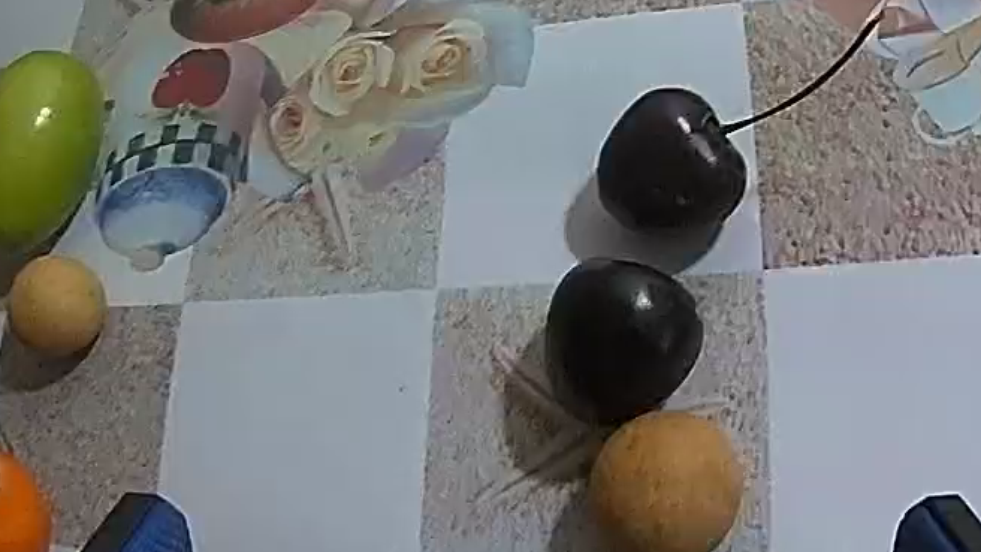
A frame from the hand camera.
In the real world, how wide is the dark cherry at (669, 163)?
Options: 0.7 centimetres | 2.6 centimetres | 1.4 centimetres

2.6 centimetres

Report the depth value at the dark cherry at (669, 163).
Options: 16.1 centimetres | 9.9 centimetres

16.1 centimetres

